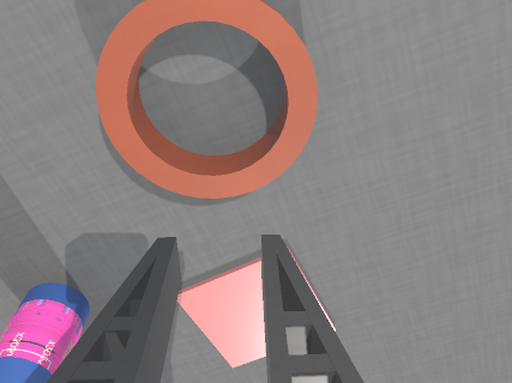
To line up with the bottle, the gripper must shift left.
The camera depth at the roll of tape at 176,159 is 206mm.
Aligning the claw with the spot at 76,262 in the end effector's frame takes 106mm to the left and 103mm down.
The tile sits 194mm from the gripper's fingertips.
